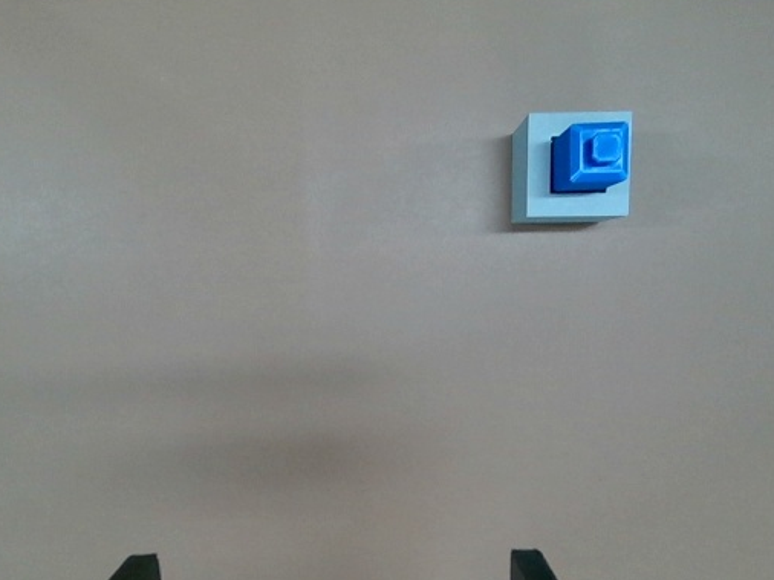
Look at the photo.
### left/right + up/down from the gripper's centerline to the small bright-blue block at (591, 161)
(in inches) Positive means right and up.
(+7, +6)

